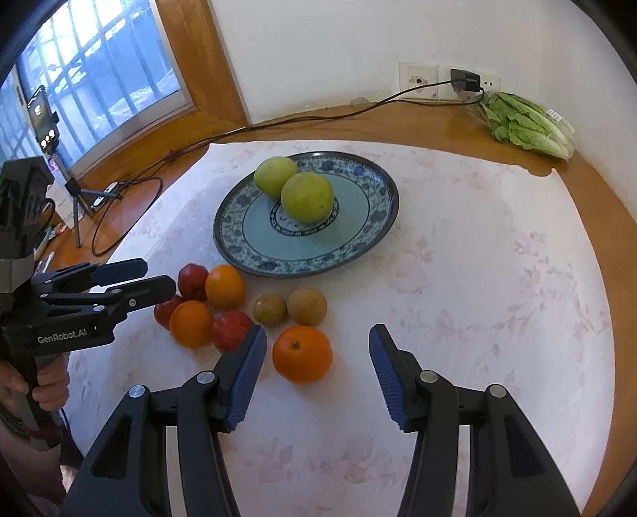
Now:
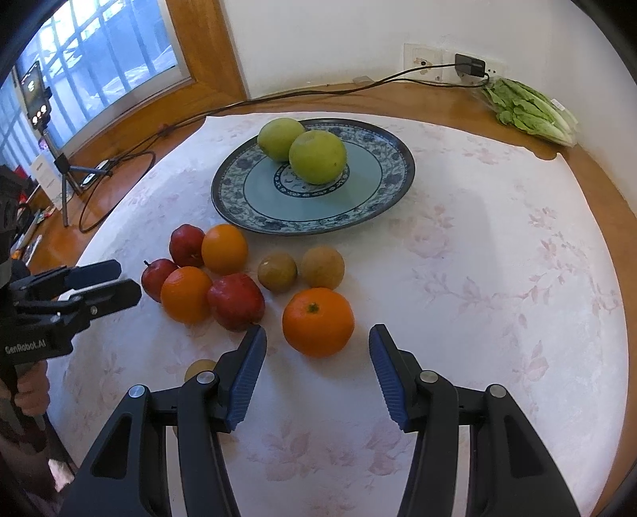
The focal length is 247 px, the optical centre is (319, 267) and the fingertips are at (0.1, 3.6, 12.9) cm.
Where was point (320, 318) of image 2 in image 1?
[302, 353]
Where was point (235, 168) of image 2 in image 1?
[235, 205]
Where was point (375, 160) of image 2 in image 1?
[364, 194]
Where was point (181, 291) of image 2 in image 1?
[188, 321]
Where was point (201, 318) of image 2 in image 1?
[206, 346]
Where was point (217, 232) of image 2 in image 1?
[218, 272]
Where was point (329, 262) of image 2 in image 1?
[312, 303]
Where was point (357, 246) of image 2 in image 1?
[341, 284]
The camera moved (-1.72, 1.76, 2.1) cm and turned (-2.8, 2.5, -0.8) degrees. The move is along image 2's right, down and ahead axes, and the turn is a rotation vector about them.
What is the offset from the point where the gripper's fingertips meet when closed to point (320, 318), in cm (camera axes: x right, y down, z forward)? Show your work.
Match in image 1: (302, 353)
Lens distortion: small
With the camera's turn undone = (302, 353) rotated by (2.8, -2.5, 0.8) degrees = (290, 340)
Disparity in x = 290 - 320 = -30 px
Pixels from centre = 290 - 319 = -29 px
Depth = (focal length · move right - pixels from centre · move ahead) / disparity = (247 · (-1.72) - (-29) · 2.1) / (-30) = (-424.84 - (-60.9)) / (-30) = -363.94 / (-30) = 12.1 cm
Right of the camera = (x - centre x) · depth / focal length = (320 - 319) · 12.1 / 247 = 0.0 cm
Down from the camera = (y - centre y) · depth / focal length = (318 - 267) · 12.1 / 247 = 2.5 cm
Offset = (right, down, depth) - fingertips = (0.0, 2.5, 12.1) - (0.1, 3.6, 12.9) = (-0.1, -1.1, -0.8) cm
If I closed now, would that point be between the fingertips? maybe
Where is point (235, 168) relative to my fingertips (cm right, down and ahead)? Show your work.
Match in image 1: (235, 205)
Lens distortion: too large to triangulate
Estimated depth ≈ 21.8 cm
Right of the camera ≈ -8.2 cm
Down from the camera ≈ -9.7 cm
Offset = (right, down, depth) - fingertips = (-8.2, -9.7, 21.8) - (0.1, 3.6, 12.9) = (-8.3, -13.3, 8.9) cm
If I closed now, would that point be between the fingertips? no
